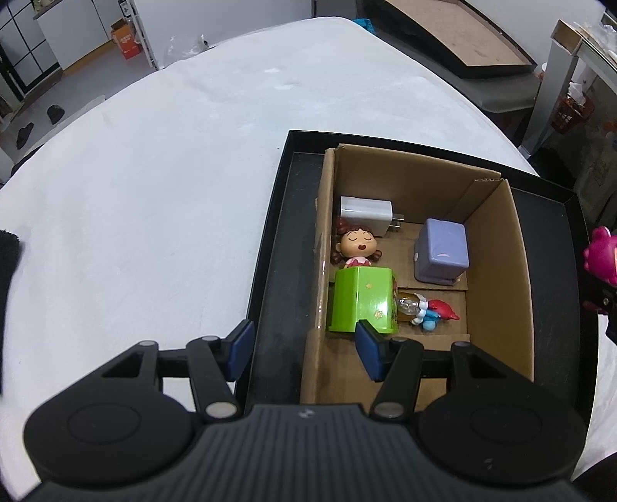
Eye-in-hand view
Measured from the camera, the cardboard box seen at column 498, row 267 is 19.6cm away.
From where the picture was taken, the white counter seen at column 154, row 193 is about 30.8cm away.
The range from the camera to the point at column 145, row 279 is 26.5cm.
